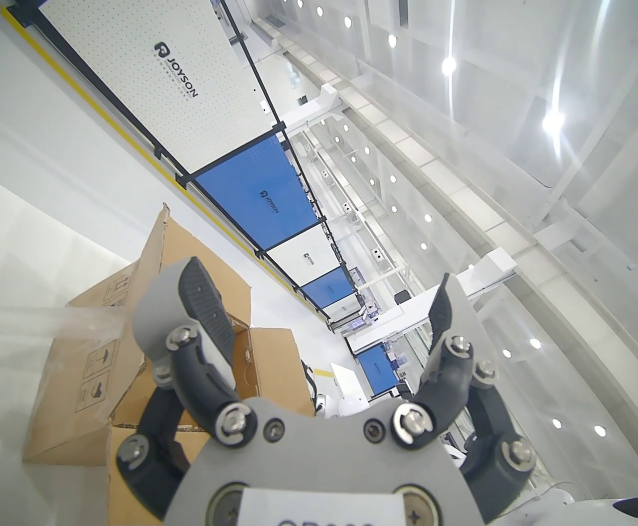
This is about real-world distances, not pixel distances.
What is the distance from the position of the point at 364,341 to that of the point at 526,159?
17.101 feet

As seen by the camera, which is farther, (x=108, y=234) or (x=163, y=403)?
(x=108, y=234)

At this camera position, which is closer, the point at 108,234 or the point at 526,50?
the point at 108,234

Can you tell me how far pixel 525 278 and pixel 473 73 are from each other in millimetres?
3841

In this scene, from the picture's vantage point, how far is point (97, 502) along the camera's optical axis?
26.3 cm

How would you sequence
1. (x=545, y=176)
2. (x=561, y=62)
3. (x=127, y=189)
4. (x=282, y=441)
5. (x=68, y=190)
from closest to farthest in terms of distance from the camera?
1. (x=282, y=441)
2. (x=68, y=190)
3. (x=127, y=189)
4. (x=561, y=62)
5. (x=545, y=176)

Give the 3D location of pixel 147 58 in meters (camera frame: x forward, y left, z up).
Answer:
(1.578, 1.278, 1.476)

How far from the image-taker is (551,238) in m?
4.15

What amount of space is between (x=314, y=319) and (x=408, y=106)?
5.50 meters

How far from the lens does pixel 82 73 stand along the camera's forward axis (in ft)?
4.76

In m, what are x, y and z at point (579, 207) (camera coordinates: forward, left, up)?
(3.748, -4.401, 0.958)

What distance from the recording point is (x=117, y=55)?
148.7 centimetres

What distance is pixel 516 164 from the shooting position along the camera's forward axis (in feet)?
13.87

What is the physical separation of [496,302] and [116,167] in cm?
692.3

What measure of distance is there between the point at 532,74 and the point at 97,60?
5.20 m

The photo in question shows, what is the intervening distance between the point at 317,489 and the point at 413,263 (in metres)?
7.45

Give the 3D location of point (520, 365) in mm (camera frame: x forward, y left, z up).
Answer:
(5429, -4692, -2459)

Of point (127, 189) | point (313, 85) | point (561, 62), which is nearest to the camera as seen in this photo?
point (127, 189)

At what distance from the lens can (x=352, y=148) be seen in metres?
7.60

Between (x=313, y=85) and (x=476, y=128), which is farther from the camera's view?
(x=313, y=85)

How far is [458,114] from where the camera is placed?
470.0 cm

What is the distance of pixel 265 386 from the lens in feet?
1.68

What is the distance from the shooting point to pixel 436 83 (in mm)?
4674
